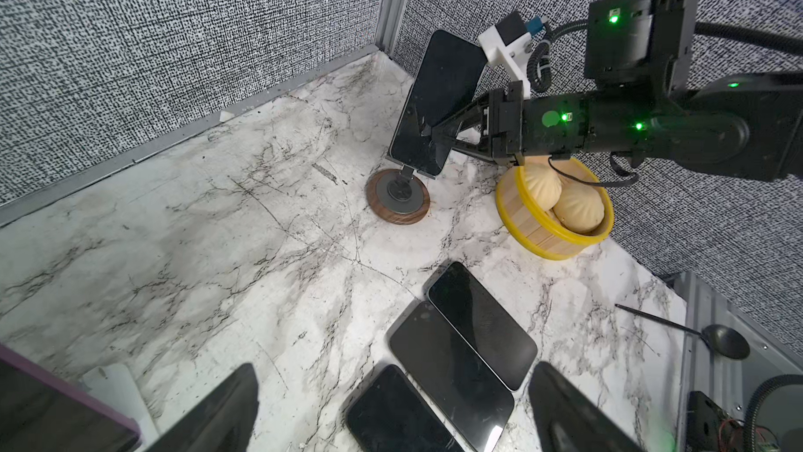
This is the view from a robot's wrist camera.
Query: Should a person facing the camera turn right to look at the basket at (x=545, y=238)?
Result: no
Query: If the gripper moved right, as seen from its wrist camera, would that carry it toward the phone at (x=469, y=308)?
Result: yes
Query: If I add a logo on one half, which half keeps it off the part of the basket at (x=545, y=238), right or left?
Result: left
